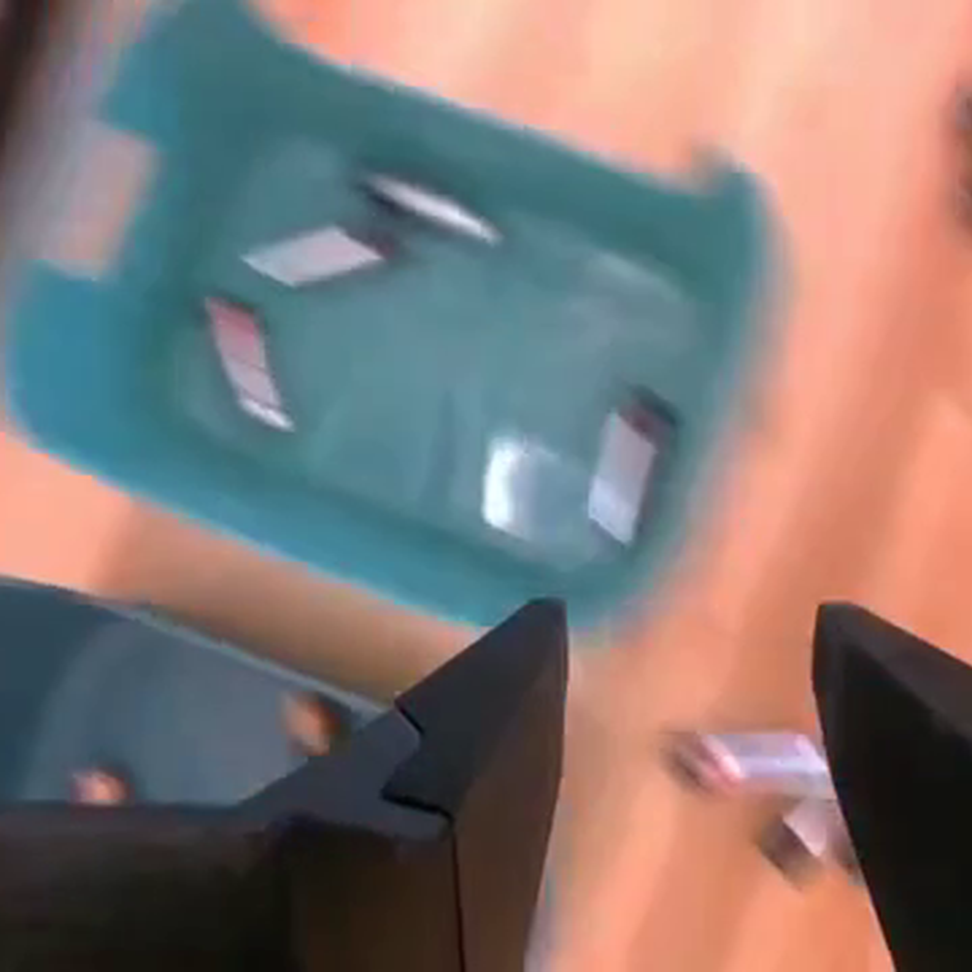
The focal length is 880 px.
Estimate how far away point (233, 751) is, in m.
0.302
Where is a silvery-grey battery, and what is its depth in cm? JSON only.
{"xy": [241, 346], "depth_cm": 30.5}
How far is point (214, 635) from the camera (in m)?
0.307
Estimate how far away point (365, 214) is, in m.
0.306
